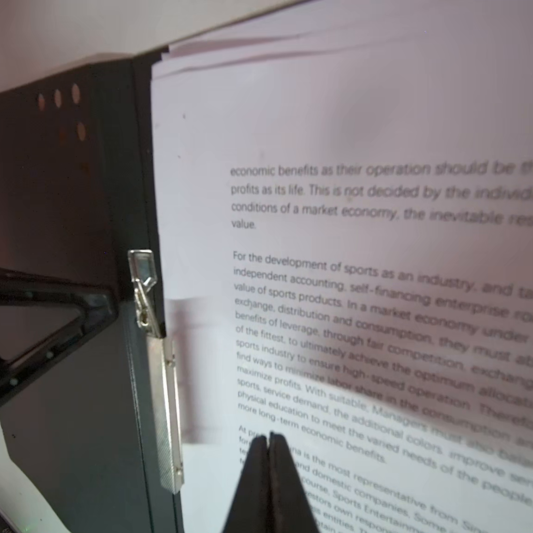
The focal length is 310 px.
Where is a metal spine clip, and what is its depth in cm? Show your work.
Position in the image: (141, 258)
Opposite edges: (142, 249), (178, 491)
Span in the image = √((178 - 142)² + (491 - 249)²) = 245 px
Physical span ≈ 12.4 cm
Distance = focal length · physical span / span in the image = 310 · 12.4 / 245 = 15.7 cm
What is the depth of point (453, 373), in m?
0.090
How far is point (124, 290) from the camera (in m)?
0.158
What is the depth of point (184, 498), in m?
0.174
